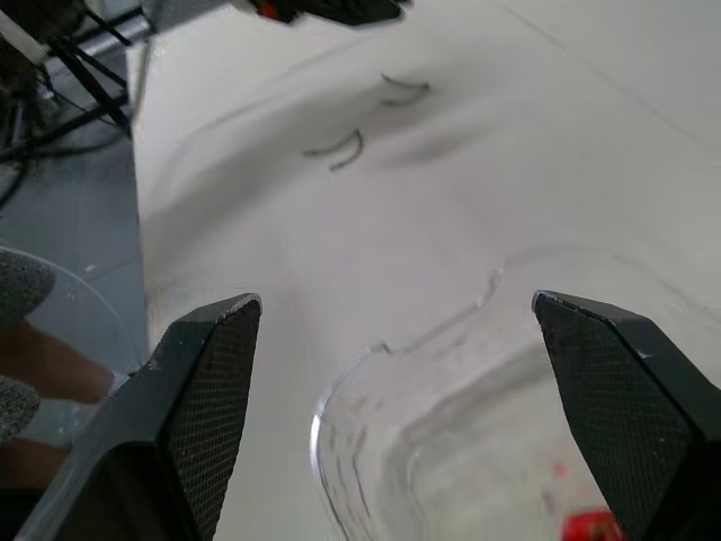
Q: depth from camera for the cherry at (586, 525)
A: 0.184 m
Q: depth from camera for the spot at (584, 360)
A: 0.082 m
Q: depth from camera for the spot at (590, 414)
A: 0.079 m
Q: depth from camera for the spot at (404, 420)
A: 0.234 m
